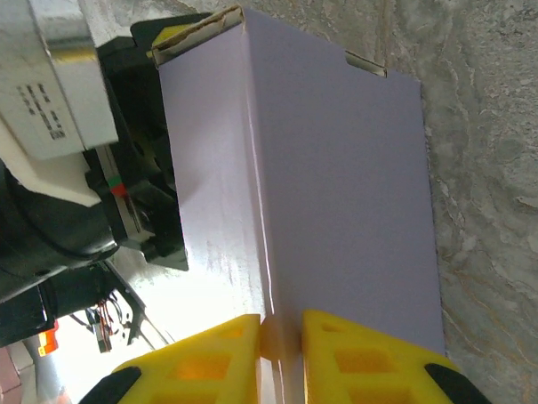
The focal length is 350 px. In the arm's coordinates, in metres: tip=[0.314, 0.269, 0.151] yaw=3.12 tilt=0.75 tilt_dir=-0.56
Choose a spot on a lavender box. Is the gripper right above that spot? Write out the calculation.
Lavender box: at (350, 161)
Where the gripper would land: (313, 310)
Error right in the picture ≈ -0.002 m
Error up in the picture ≈ 0.044 m
Picture right, in the arm's axes = (cos(yaw), sin(yaw)) = (cos(3.12), sin(3.12)) = (-1.000, 0.022)
Picture up, in the arm's axes = (-sin(yaw), cos(yaw)) = (-0.022, -1.000)
Move = error right · picture right + error up · picture up = -0.002 · (-1.000, 0.022) + 0.044 · (-0.022, -1.000) = (0.001, -0.044) m
Goal = tip + move = (0.314, 0.269) + (0.001, -0.044) = (0.315, 0.225) m
Length of the move = √(0.001² + (-0.044)²) = 0.044 m
Lined up (within 0.02 m)? 0.044 ≥ 0.02, so no
